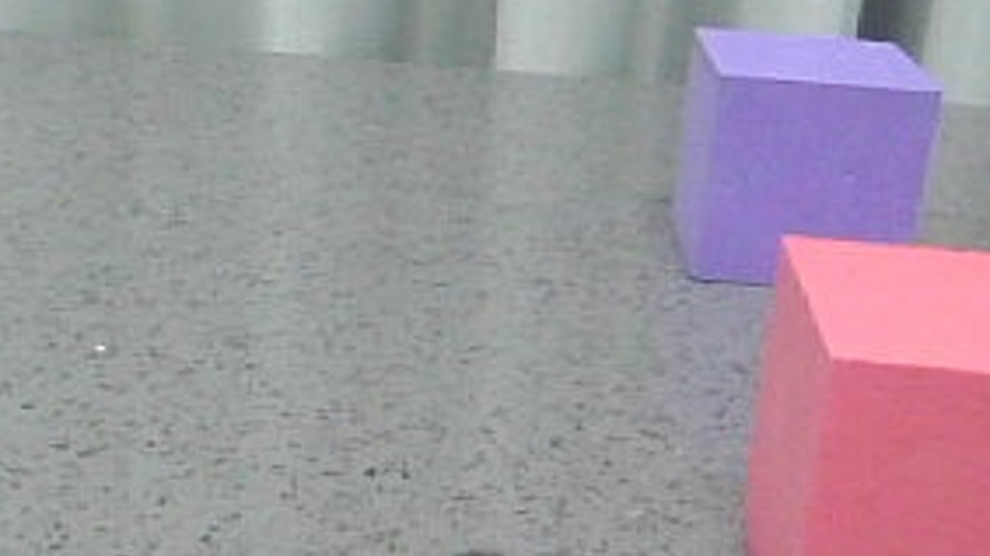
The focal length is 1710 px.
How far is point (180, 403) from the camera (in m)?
0.378
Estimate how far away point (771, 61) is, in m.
0.479
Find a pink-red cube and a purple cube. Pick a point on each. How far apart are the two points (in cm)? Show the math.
Pink-red cube: at (974, 424), depth ≈ 27.7 cm
Purple cube: at (809, 134), depth ≈ 46.7 cm
Gap across the image ≈ 6.6 cm
Depth gap = 46.7 − 27.7 = 19.0 cm
Distance = √(gap across the image² + depth gap²) = √(6.6² + 19.0²) = 20.1 cm
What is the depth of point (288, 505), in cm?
33.9
